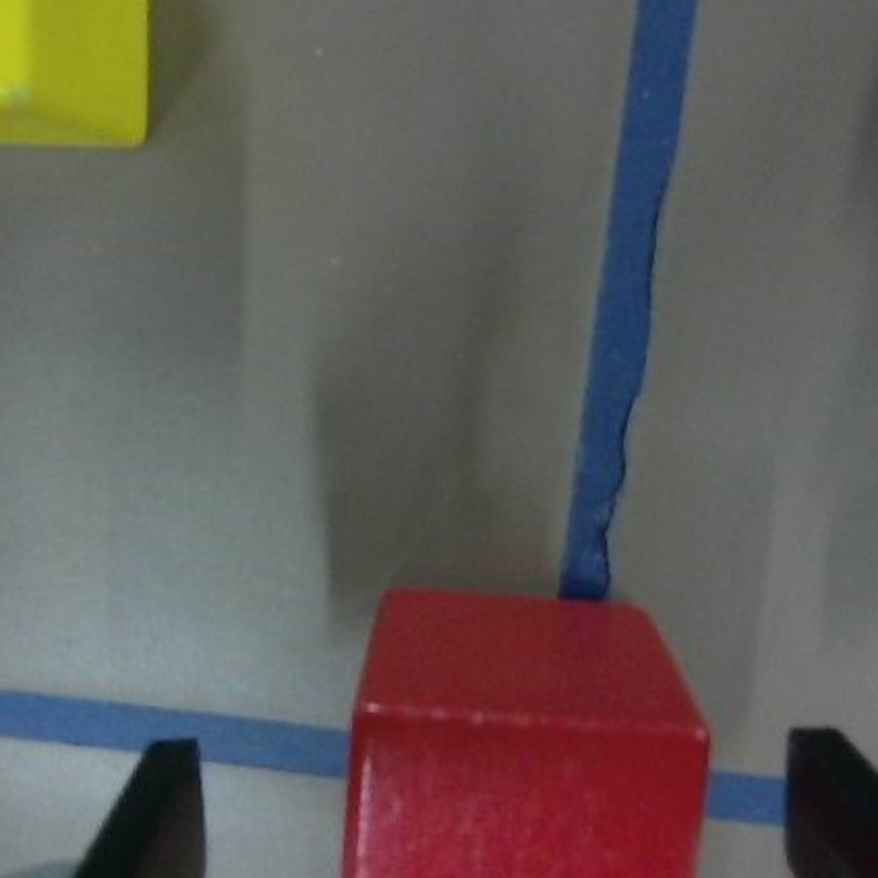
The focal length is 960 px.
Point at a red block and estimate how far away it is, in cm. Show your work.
Position in the image: (524, 752)
Opposite edges: (351, 745), (709, 767)
Size in the image = sqrt((709 - 351)**2 + (767 - 745)**2) = 359 px
Physical size ~ 4.9 cm
Depth = focal length * physical size / size in the image = 960 * 4.9 / 359 = 13.1 cm
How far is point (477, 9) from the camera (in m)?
0.162
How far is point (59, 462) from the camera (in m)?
0.178
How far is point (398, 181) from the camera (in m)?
0.167
